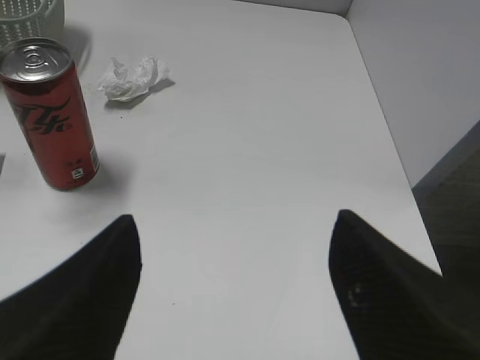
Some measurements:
- fingertip advance needed to reach the can at pixel (39, 78): 0.176m.
- TCP lateral offset to the can at pixel (39, 78): Left: 0.141m.
- the can at pixel (39, 78) vert. offset from the gripper axis, wrist cam: Up: 0.020m.
